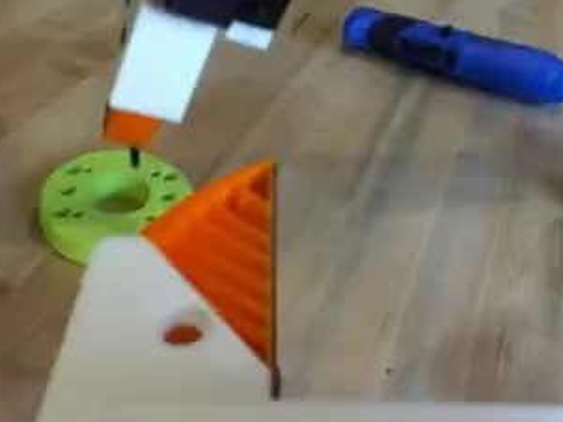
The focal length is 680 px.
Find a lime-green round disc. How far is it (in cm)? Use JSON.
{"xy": [103, 200], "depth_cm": 41.0}
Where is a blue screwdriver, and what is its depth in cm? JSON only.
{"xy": [513, 70], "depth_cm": 58.0}
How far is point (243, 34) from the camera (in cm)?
27.5
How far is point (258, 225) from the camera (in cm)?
14.9
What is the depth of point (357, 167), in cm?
49.3
